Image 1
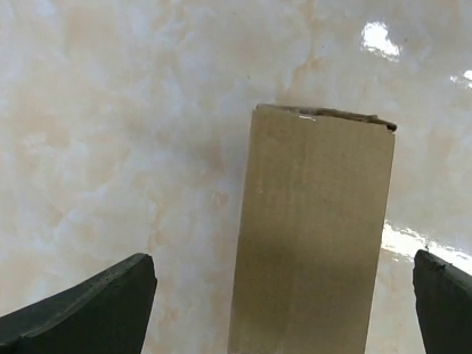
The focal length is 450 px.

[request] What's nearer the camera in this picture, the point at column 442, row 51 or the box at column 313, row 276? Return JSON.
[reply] {"answer": "box at column 313, row 276"}
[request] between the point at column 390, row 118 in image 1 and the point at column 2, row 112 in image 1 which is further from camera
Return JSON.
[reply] {"answer": "point at column 2, row 112 in image 1"}
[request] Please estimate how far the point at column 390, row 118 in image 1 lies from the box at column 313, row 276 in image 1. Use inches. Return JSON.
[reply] {"answer_in": 4.8}
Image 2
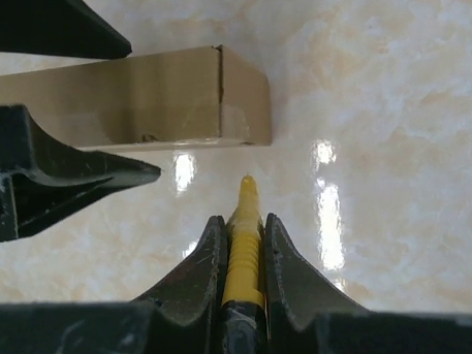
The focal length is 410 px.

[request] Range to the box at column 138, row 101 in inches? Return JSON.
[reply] {"answer_in": 9.4}
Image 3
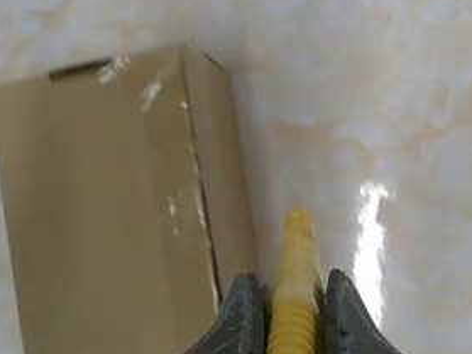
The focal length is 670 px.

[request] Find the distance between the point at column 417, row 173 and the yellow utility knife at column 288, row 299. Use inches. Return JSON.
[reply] {"answer_in": 6.9}
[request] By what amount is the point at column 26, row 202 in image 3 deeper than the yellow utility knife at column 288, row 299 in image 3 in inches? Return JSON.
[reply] {"answer_in": 6.4}
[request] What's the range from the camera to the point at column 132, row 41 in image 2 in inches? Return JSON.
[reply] {"answer_in": 13.7}
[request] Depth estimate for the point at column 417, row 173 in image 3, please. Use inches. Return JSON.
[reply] {"answer_in": 11.3}
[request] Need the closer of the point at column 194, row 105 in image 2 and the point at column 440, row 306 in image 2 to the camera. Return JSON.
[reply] {"answer": "point at column 194, row 105 in image 2"}
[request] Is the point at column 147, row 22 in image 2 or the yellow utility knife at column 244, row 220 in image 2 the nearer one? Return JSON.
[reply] {"answer": "yellow utility knife at column 244, row 220 in image 2"}
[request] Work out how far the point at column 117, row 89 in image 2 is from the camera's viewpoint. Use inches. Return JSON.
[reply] {"answer_in": 9.6}
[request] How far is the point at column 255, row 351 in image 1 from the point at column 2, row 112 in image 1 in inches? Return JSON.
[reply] {"answer_in": 8.5}
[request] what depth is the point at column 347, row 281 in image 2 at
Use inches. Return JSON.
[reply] {"answer_in": 11.5}
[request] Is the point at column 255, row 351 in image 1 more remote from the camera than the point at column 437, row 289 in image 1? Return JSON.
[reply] {"answer": true}
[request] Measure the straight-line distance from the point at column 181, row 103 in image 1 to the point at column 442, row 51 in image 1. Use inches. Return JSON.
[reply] {"answer_in": 5.8}
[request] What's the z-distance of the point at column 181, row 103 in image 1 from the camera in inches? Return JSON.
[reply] {"answer_in": 10.3}
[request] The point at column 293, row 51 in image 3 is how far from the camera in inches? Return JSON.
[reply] {"answer_in": 12.1}
